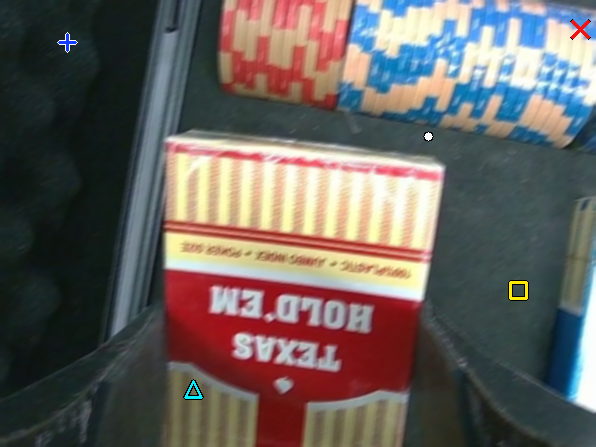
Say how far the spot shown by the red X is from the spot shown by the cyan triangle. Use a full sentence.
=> The Euclidean distance from the spot shown by the red X to the spot shown by the cyan triangle measures 13.8 cm.
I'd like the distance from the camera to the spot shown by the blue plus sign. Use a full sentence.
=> The spot shown by the blue plus sign is at a depth of 15.3 cm.
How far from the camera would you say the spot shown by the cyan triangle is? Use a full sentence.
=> As far as I can tell, the spot shown by the cyan triangle is 14.4 cm from the camera.
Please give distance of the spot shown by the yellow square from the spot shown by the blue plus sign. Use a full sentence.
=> Measured in 3D, the distance from the spot shown by the yellow square to the spot shown by the blue plus sign is 14.2 cm.
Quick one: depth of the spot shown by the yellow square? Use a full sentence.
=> The spot shown by the yellow square has a depth from the camera of 15.9 cm.
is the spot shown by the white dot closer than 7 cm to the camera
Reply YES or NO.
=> NO
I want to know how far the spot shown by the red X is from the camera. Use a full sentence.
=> The camera is separated from the spot shown by the red X by 14.6 cm.
